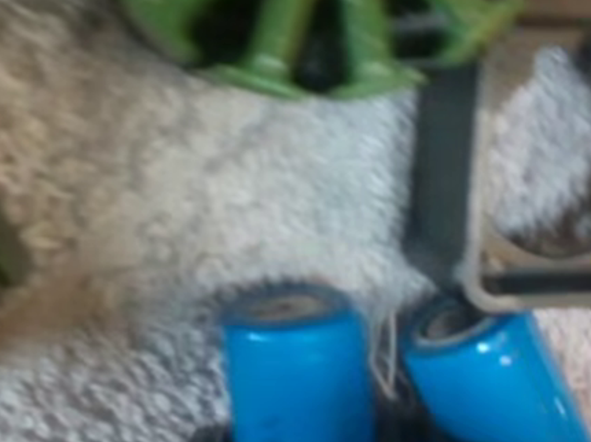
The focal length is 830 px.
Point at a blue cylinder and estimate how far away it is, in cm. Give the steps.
Location: (297, 372)
Edges: (232, 424), (373, 409)
Size in the image = √((373 − 232)² + (424 − 409)²) = 142 px
Physical size ≈ 1.5 cm
Depth = focal length × physical size / size in the image = 830 × 1.5 / 142 = 8.8 cm
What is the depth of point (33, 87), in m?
0.102
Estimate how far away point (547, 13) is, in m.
0.095
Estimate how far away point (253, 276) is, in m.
0.112
